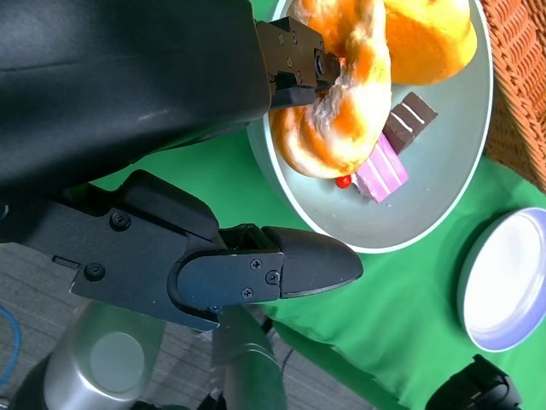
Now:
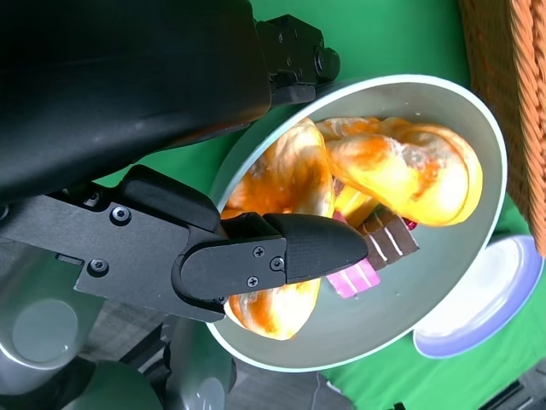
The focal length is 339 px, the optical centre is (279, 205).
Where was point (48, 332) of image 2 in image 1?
[119, 363]
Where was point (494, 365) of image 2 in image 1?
out of view
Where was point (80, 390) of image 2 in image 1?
out of view
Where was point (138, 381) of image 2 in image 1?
out of view
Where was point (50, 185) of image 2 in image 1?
on the gripper
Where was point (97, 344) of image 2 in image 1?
out of view
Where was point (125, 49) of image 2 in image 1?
on the gripper
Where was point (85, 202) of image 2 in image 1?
on the gripper
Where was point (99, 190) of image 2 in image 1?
on the gripper
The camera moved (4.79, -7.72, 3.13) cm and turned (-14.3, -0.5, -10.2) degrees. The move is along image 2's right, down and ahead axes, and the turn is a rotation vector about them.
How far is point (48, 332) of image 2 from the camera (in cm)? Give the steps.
Match in image 1: (119, 363)
Lens distortion: small
With the camera's turn undone = (119, 363) rotated by (14.3, 0.5, 10.2) degrees = (117, 242)
Parallax in y = 242 − 332 = -90 px
Pixels from centre = 242 − 205 = 37 px
Depth = (focal length × move down − pixels from centre × move ahead) ÷ parallax = (339 × (-7.72) − 37 × 3.13) ÷ (-90) = (-2617.08 − 115.81) ÷ (-90) = -2732.89 ÷ (-90) = 30.4 cm
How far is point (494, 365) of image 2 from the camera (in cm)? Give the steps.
Match in image 1: out of view, so can't triangulate
Depth by eye ≈ 59.6 cm
